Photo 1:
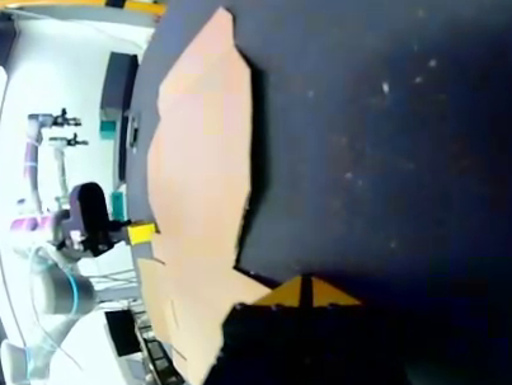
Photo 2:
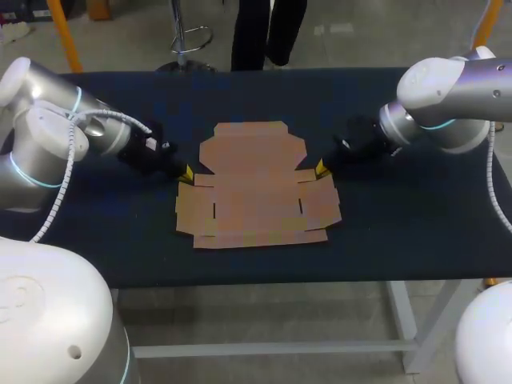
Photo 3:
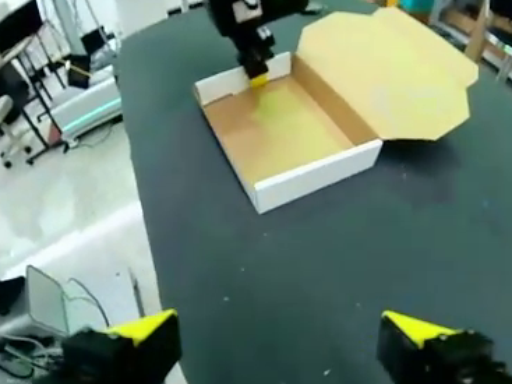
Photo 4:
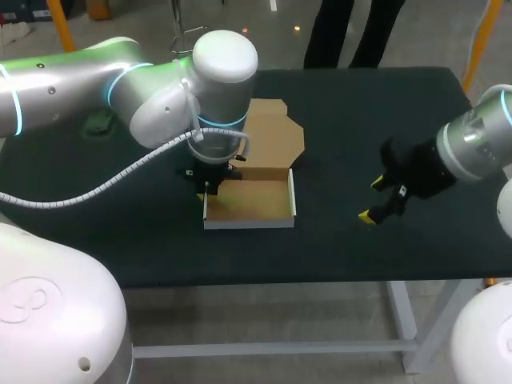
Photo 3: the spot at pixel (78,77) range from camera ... 1386mm
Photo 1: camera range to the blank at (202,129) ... 185mm
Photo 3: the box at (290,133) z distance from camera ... 345mm
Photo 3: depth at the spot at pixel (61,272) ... 1067mm
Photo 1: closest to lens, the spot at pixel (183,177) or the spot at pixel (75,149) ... the spot at pixel (183,177)
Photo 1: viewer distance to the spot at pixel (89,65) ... 2539mm
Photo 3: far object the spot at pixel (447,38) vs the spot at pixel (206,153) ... the spot at pixel (447,38)
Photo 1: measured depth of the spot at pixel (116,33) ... 2695mm
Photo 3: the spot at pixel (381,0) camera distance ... 2297mm
